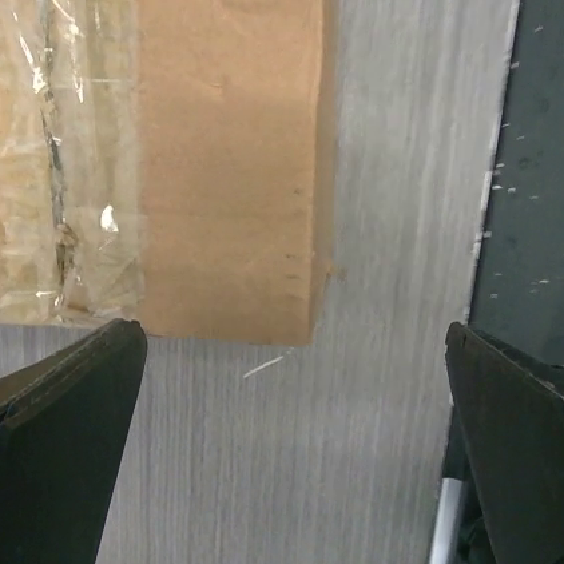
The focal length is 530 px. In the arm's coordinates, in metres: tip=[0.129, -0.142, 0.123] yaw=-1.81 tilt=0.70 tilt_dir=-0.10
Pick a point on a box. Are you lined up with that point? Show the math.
Box: at (107, 114)
Spot straight below the gripper: (298, 320)
Offset right in the image ≈ -0.057 m
Offset up in the image ≈ 0.061 m
Image right, in the arm's axes = (cos(yaw), sin(yaw)) = (cos(-1.81), sin(-1.81)) = (-0.237, -0.972)
Image up, in the arm's axes = (-sin(yaw), cos(yaw)) = (0.972, -0.237)
Move = offset right · image right + offset up · image up = -0.057 · (-0.237, -0.972) + 0.061 · (0.972, -0.237) = (0.073, 0.041) m
New position = tip + move = (0.129, -0.142) + (0.073, 0.041) = (0.202, -0.101) m
Distance to move = √(0.073² + 0.041²) = 0.084 m
Lined up (within 0.02 m)? 0.084 ≥ 0.02, so no
